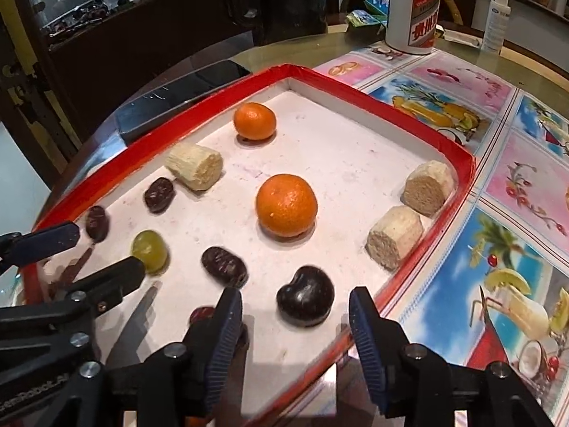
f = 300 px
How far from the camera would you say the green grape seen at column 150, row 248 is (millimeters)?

158

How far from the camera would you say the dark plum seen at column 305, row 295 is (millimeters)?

137

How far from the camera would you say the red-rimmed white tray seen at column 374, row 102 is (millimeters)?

220

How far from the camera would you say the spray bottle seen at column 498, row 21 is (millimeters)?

367

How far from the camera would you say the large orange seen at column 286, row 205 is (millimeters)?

158

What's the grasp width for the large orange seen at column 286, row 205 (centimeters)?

3.6

